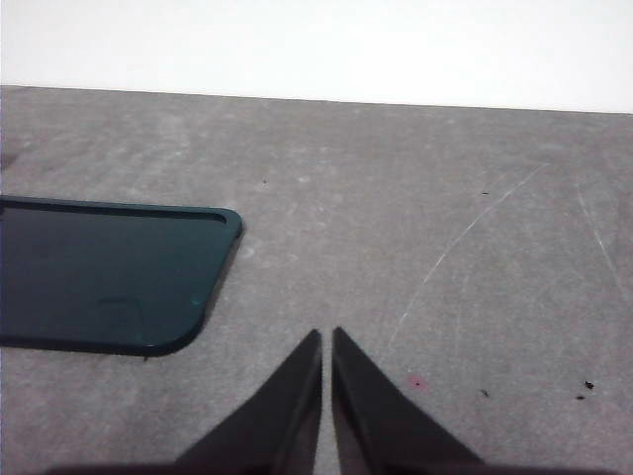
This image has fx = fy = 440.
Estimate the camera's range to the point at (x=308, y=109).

0.666m

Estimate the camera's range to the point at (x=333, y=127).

0.608m

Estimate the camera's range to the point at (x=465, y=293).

0.323m

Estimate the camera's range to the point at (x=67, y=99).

0.670m

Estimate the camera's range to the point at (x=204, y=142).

0.548m

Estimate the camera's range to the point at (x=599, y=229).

0.404m

